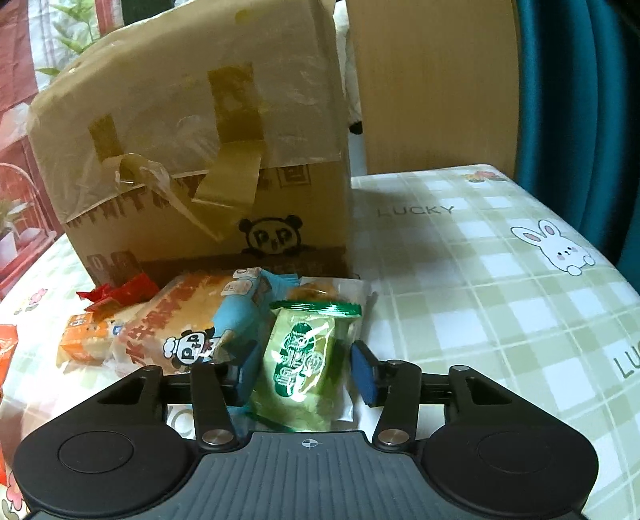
Query: how about pixel (305, 342), is it farther than 2.2 inches from the camera
[A] Yes
[B] No
Result: A
Query: Pixel (383, 279) vs pixel (511, 110): is the first one farther from the camera?
[A] Yes
[B] No
Result: B
Query: Checking: how far is pixel (91, 361) from my camera right now?
[A] 3.4 inches
[B] 2.2 inches
[C] 8.0 inches
[D] 5.2 inches
Result: C
Query: How far from the camera would you say pixel (340, 415) is?
[A] 5.3 inches
[B] 1.6 inches
[C] 0.9 inches
[D] 2.9 inches
Result: A
Query: Is pixel (409, 440) located more distant from the camera compared to pixel (178, 157)?
[A] No
[B] Yes
Result: A
Query: Straight-line distance, pixel (91, 361) to pixel (511, 110)?
[A] 26.8 inches
[B] 39.3 inches
Result: A
